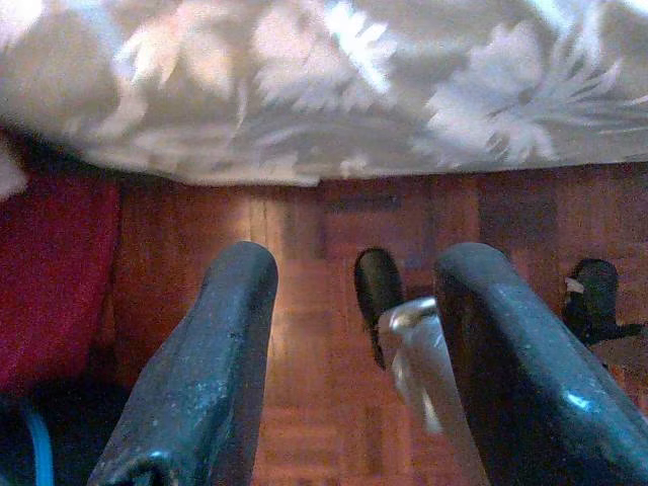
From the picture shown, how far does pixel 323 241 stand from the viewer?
2.229 ft

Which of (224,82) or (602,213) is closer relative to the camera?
(224,82)

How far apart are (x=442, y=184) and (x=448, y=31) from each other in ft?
1.353

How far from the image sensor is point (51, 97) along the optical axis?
1.019 feet

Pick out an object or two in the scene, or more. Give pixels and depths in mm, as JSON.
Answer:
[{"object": "wood floor", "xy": [304, 263], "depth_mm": 683}]

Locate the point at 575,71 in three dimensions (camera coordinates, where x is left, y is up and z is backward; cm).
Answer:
(-19.0, 12.7, -30.0)

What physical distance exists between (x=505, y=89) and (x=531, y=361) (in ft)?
1.026

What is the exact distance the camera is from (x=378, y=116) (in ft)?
1.134

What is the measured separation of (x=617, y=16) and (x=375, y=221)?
1.437ft

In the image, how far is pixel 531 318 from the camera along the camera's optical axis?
6.8 cm

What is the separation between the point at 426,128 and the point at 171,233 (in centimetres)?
48.5

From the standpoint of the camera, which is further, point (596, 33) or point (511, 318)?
point (596, 33)

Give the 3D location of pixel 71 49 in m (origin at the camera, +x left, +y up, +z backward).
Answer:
(0.170, 0.132, -0.278)

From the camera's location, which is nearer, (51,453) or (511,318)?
(511,318)

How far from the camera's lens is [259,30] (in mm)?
268

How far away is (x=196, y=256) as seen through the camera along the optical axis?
0.691m

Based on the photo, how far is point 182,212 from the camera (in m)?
0.688

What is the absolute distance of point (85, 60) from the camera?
0.930 feet
